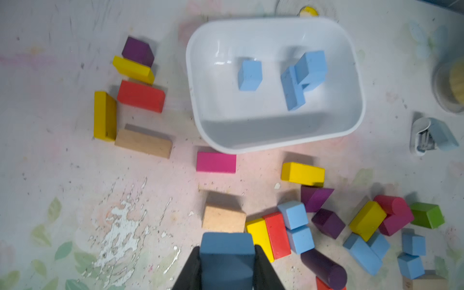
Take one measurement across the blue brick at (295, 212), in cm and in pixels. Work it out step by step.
True span: about 3.5 cm
Edge pixels: (283, 218), (305, 209)
Span in the image = sqrt((305 - 283)^2 + (218 - 209)^2) = 24 px
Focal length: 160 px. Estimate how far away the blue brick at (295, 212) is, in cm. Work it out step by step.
Depth = focal length * true span / span in the image = 160 * 3.5 / 24 = 23.3 cm
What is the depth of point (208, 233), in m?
0.092
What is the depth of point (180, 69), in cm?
26.1
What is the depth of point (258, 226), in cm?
24.6
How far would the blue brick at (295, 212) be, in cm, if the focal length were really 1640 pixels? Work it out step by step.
Depth = focal length * true span / span in the image = 1640 * 3.5 / 24 = 239.2 cm
